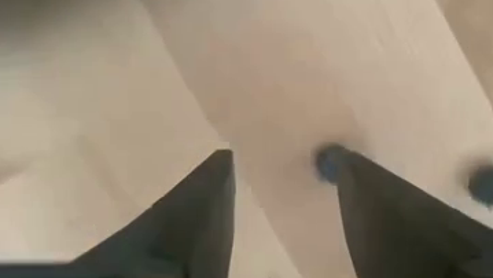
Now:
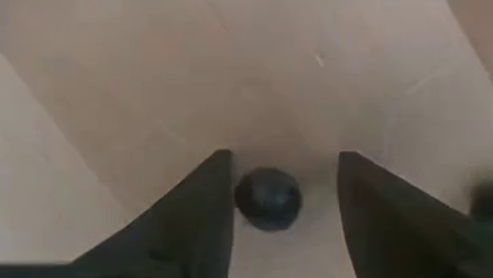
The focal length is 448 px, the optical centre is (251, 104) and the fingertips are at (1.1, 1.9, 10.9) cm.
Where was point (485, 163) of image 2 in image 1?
[482, 154]
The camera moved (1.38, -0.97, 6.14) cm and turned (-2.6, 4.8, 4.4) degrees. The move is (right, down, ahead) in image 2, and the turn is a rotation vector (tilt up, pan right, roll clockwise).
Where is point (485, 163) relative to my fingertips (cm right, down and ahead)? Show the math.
Same point in image 1: (482, 154)
Lens distortion: small
Without the rotation = (482, 154) rotated by (2.6, -4.8, -4.4) degrees = (438, 116)
Shift in x = 438 - 485 = -47 px
Pixels from centre = 438 - 251 = 187 px
Depth = (focal length × move right - pixels from centre × move ahead) / shift = (448 × 1.38 - 187 × 6.14) / (-47) = (618.24 - 1148.18) / (-47) = -529.94 / (-47) = 11.3 cm
Right of the camera = (x - centre x) × depth / focal length = (485 - 251) × 11.3 / 448 = 5.9 cm
Down from the camera = (y - centre y) × depth / focal length = (163 - 104) × 11.3 / 448 = 1.5 cm
From the fingertips = (right, down, depth) - fingertips = (5.9, 1.5, 11.3) - (1.1, 1.9, 10.9) = (4.8, -0.4, 0.4) cm
Between the fingers? maybe
